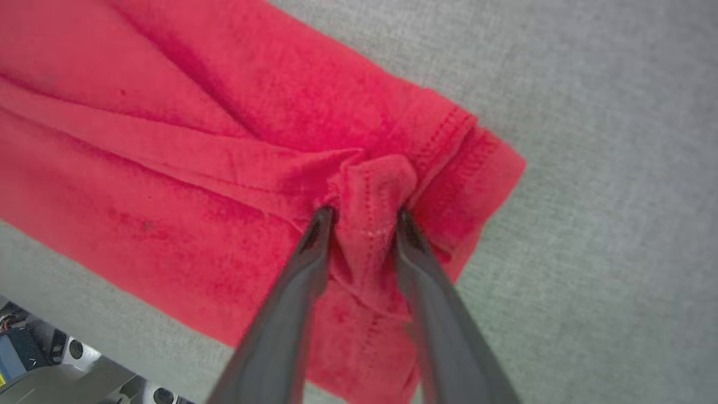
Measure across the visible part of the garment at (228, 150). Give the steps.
True span ≈ 13.9 cm
Opposite edges: (153, 305), (294, 18)
Span in the image = sqrt((294 - 153)^2 + (305 - 18)^2) = 320 px
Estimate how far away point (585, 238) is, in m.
0.099
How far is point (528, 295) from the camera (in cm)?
10.3
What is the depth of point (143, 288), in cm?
12.3
